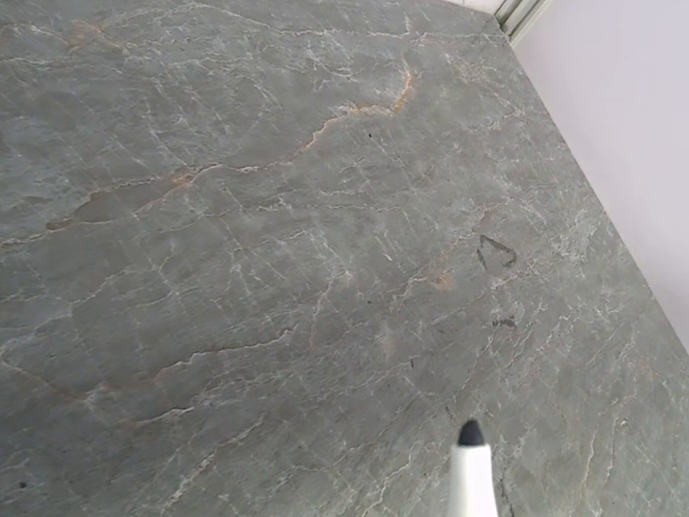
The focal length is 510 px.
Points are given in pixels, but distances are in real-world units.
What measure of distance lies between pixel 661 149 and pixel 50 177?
0.60 m

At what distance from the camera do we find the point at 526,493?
0.32 meters

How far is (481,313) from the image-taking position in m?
0.39

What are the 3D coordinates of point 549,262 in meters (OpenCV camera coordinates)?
(0.195, 0.003, 0.462)

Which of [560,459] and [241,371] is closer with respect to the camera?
[241,371]

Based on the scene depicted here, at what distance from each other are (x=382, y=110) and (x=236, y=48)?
117mm

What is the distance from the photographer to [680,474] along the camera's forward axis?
1.322ft

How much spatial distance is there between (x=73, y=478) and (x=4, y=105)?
0.573 ft

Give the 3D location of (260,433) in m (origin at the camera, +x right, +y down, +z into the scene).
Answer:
(-0.039, 0.082, 0.269)

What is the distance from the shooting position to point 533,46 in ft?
2.28

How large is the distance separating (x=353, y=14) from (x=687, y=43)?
1.249 ft

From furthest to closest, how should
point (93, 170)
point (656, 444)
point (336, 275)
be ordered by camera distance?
point (656, 444) → point (336, 275) → point (93, 170)

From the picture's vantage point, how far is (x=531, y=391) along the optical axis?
1.204 ft

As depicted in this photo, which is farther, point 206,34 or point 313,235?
point 206,34

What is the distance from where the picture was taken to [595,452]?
367 mm

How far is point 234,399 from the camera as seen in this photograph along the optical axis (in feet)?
0.90

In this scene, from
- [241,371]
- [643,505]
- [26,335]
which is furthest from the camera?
[643,505]

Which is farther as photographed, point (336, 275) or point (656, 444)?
point (656, 444)

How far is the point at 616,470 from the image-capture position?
36.9cm

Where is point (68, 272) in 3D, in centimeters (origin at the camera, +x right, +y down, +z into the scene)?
(-12.1, 0.8, 27.2)

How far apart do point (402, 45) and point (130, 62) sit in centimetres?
25.6

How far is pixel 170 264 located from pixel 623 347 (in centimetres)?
39.6

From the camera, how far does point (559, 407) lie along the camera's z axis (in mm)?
374
